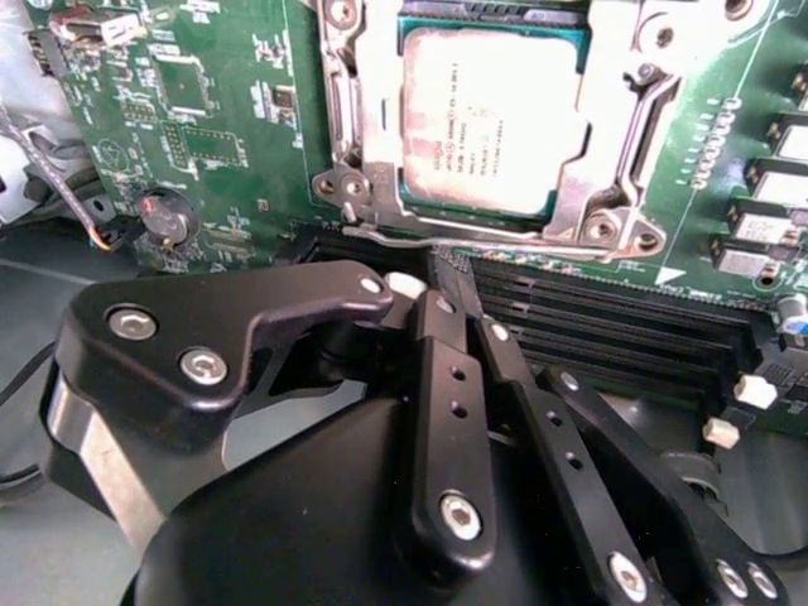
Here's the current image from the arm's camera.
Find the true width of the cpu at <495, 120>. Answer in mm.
approx. 43 mm
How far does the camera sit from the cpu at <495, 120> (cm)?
approx. 11.9 cm
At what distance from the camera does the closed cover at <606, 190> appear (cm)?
approx. 12.4 cm
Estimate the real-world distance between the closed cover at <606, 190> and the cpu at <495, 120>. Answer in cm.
approx. 3.3 cm
